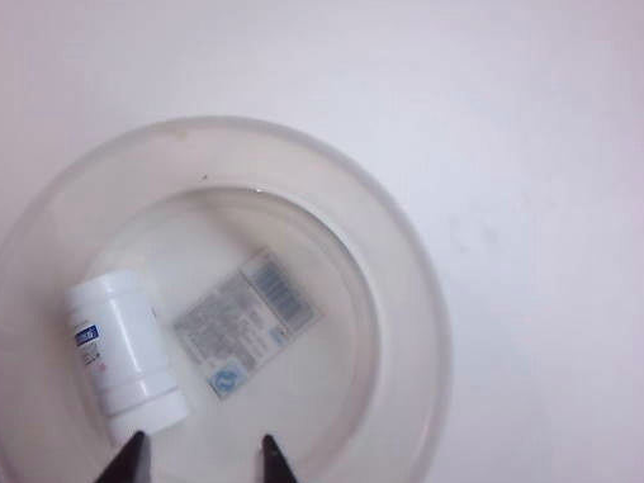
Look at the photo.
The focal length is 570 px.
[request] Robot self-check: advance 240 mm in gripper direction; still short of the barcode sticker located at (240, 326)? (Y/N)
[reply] N
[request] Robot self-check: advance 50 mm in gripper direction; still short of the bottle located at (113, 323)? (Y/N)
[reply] Y
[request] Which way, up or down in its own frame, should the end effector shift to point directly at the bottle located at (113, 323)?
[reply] down
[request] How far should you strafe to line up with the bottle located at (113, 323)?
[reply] 4.9 cm to the left
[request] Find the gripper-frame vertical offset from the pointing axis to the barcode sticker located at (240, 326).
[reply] 9.8 cm down
